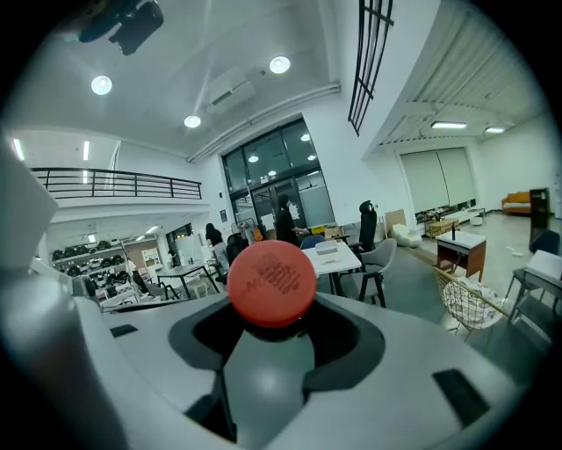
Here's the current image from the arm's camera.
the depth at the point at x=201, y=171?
The camera is 483.6 centimetres from the point at x=201, y=171.
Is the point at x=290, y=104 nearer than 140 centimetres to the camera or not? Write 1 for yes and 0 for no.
0
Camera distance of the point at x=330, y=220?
Roughly 387.7 centimetres.
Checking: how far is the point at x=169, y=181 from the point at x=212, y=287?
That's roughly 391.6 centimetres.
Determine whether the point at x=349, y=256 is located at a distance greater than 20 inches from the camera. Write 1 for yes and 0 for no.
1
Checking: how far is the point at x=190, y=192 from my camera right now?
It's 447.2 centimetres away.
